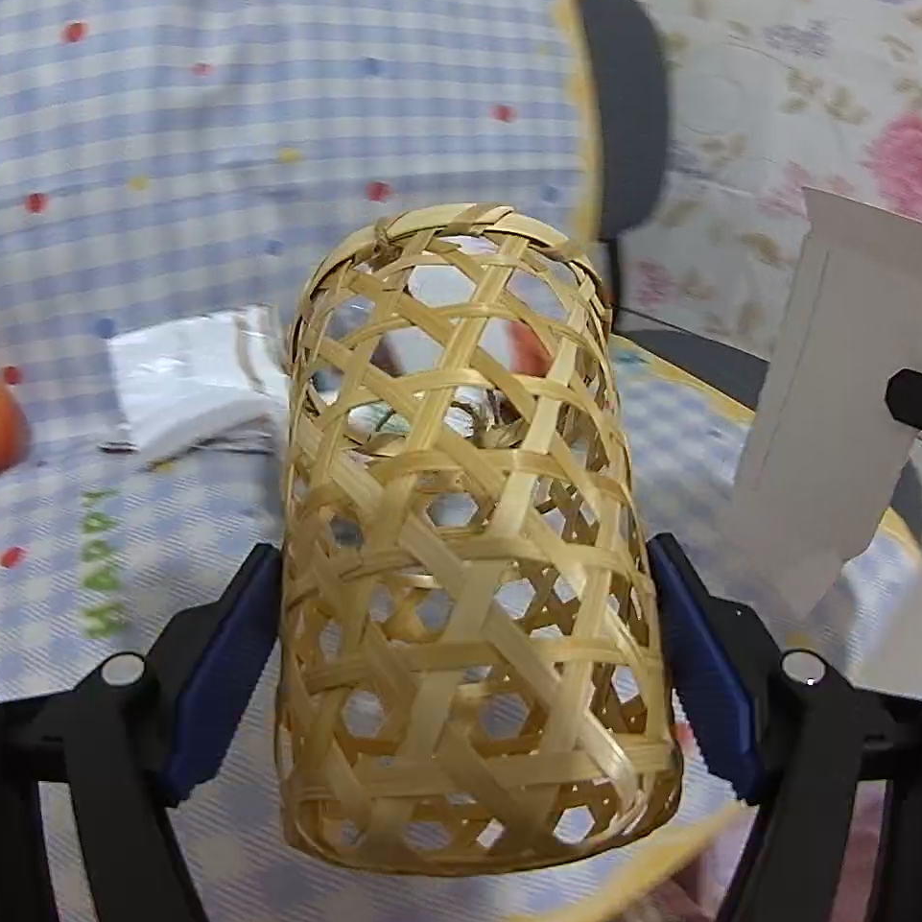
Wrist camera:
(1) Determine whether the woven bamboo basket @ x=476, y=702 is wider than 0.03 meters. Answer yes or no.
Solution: Yes.
